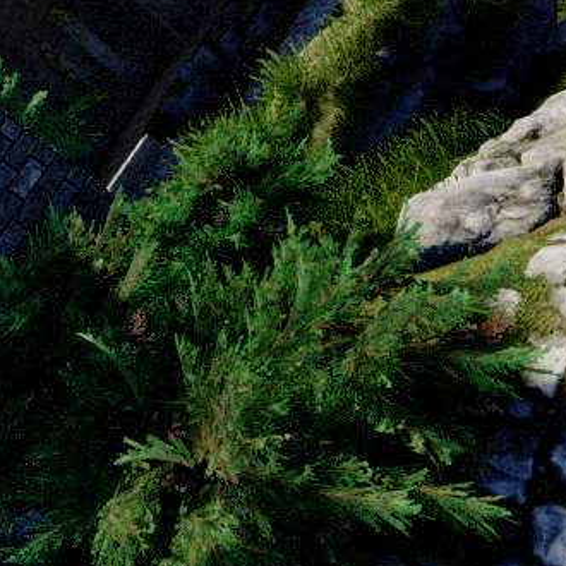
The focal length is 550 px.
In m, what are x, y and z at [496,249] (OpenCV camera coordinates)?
(1.01, -0.19, 2.90)

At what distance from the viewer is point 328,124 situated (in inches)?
252

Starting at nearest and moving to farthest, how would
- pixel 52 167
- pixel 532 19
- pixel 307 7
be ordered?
1. pixel 52 167
2. pixel 532 19
3. pixel 307 7

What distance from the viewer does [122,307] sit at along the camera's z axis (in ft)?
13.2

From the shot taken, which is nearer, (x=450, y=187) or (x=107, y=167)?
(x=450, y=187)

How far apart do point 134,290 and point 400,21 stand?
4.95 metres

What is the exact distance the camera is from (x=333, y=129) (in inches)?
248

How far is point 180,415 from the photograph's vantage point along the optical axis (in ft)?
7.82

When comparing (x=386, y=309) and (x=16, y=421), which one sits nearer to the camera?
(x=386, y=309)

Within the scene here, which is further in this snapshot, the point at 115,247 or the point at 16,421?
the point at 115,247

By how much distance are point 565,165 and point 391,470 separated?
72.3 inches

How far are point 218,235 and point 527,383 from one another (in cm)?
211

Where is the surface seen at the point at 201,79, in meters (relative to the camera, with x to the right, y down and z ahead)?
(-3.41, -8.40, 21.52)

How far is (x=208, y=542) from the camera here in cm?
190

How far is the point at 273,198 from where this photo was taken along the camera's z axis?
12.6ft

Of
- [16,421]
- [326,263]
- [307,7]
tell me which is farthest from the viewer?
[307,7]

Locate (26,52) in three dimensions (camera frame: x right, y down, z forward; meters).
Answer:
(-12.20, -10.98, 23.41)

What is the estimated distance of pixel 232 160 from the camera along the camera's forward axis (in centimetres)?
417

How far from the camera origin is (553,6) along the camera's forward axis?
661 cm

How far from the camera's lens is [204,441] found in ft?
7.33

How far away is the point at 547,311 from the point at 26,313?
2694 mm

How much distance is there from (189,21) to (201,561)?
27.8 m

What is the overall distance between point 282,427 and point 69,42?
91.3 feet
